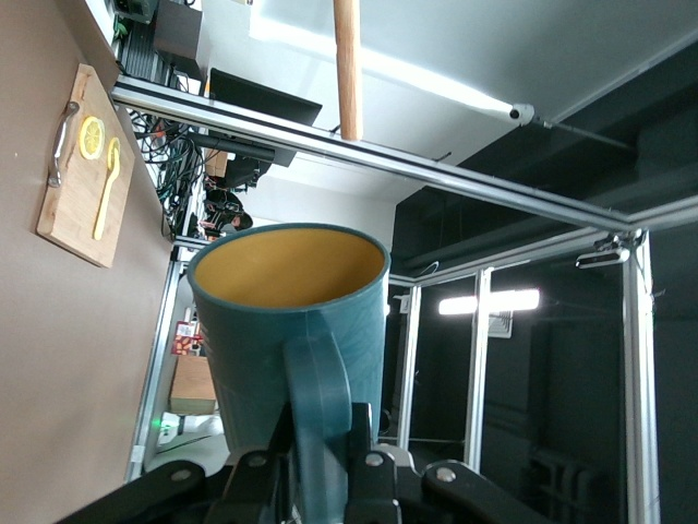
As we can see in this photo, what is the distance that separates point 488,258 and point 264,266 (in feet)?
4.848

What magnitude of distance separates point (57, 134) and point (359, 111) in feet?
1.725

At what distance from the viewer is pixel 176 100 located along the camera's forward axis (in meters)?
0.718

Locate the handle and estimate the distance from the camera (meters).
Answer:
(317,405), 0.125 meters

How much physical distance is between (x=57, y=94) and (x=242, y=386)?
548 mm

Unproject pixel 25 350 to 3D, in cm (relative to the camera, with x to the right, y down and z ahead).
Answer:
(-43.3, 11.2, 55.5)

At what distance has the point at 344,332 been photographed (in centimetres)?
14.5

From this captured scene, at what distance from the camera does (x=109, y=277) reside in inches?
36.08

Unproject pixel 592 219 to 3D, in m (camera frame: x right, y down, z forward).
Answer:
(0.586, -0.114, 1.023)

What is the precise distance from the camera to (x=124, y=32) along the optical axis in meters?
0.695

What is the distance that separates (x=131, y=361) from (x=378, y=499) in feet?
4.893

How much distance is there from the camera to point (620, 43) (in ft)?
10.465

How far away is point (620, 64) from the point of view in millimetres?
3396

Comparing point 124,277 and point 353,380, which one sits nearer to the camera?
point 353,380

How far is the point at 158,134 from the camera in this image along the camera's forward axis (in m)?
1.071

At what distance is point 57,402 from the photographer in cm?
71.4

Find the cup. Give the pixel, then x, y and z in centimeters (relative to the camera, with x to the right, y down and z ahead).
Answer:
(289, 317), at (-2.0, 1.6, 13.6)

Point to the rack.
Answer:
[347, 66]

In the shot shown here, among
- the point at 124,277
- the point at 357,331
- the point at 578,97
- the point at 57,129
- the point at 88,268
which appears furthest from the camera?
the point at 578,97

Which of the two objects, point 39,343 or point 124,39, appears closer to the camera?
point 39,343
